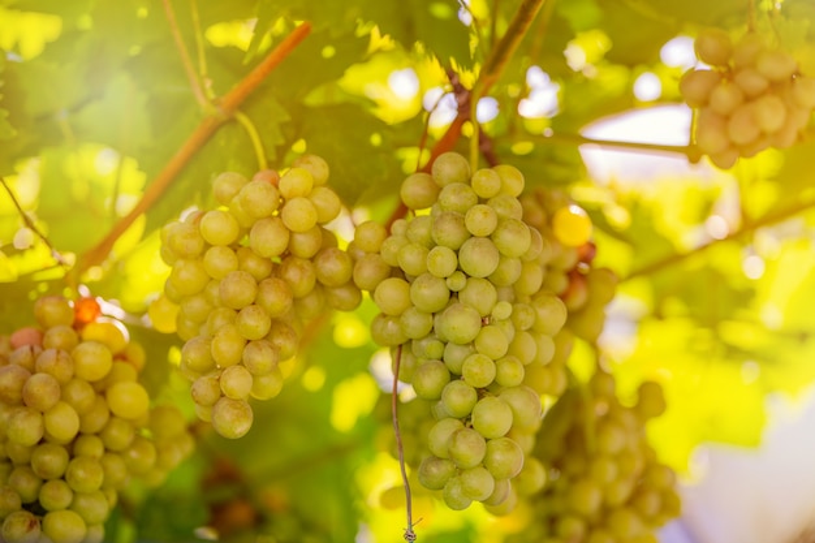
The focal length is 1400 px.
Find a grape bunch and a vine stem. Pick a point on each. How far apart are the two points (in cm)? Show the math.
Grape bunch: at (466, 324), depth ~ 59.9 cm
Vine stem: at (197, 142), depth ~ 74.2 cm
Difference in the image plane ~ 16.5 cm
Depth difference = 74.2 - 59.9 = 14.3 cm
Total distance = sqrt(difference in the image plane**2 + depth difference**2) = sqrt(16.5**2 + 14.3**2) = 21.8 cm
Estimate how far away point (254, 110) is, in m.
0.74
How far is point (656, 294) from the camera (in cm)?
94.1
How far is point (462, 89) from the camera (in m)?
0.71
